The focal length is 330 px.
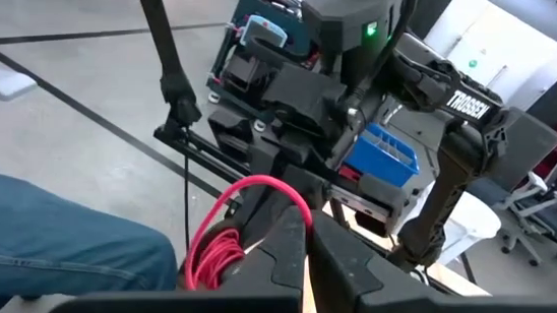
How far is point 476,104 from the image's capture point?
41.3 cm

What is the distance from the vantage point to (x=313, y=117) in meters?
0.229

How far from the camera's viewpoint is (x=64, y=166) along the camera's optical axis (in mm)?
1507

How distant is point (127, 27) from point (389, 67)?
10.930 feet

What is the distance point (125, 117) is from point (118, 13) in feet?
5.941

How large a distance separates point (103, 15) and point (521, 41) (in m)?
4.649

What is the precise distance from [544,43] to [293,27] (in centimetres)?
352.5

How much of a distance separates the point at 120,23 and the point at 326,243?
3.557 meters

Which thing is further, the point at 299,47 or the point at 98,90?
the point at 299,47

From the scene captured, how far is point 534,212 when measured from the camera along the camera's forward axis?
10.111 feet

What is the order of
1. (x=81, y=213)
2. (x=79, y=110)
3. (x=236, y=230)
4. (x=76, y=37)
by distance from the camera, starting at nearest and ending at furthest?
(x=236, y=230) < (x=81, y=213) < (x=79, y=110) < (x=76, y=37)

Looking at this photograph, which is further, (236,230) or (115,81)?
(115,81)

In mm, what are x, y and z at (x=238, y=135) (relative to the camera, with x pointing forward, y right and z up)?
(306, -37, 19)

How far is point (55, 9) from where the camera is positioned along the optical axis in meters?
2.678

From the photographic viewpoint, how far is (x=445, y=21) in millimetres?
4097

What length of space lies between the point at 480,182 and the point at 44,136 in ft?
9.681

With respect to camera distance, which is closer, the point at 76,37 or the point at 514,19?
the point at 76,37

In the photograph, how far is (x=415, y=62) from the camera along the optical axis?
1.024 ft

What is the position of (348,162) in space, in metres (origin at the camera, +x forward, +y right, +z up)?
(2.150, 0.453, -0.038)

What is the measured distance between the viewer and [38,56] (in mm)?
2079

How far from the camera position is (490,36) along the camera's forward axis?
405.2cm

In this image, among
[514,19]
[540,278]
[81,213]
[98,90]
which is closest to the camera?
[81,213]

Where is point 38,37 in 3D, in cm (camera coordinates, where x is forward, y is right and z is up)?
(225.5, -165.7, 82.3)
